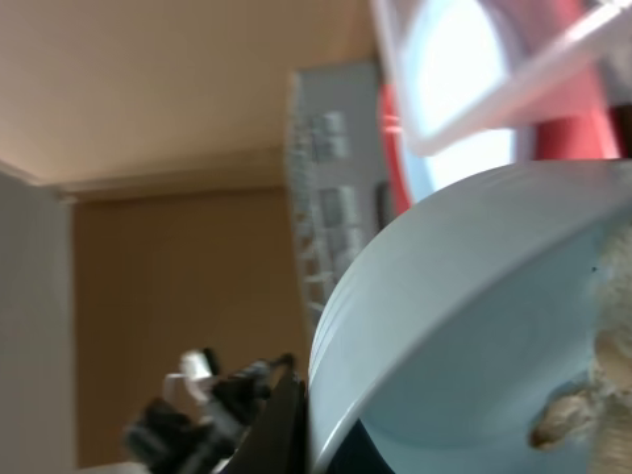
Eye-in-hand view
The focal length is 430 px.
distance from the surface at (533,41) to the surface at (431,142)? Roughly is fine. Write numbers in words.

Six inches

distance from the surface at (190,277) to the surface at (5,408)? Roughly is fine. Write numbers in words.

Seventy inches

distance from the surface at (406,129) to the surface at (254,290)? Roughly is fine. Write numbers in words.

Thirty-eight inches

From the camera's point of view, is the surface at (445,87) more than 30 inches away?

Nope

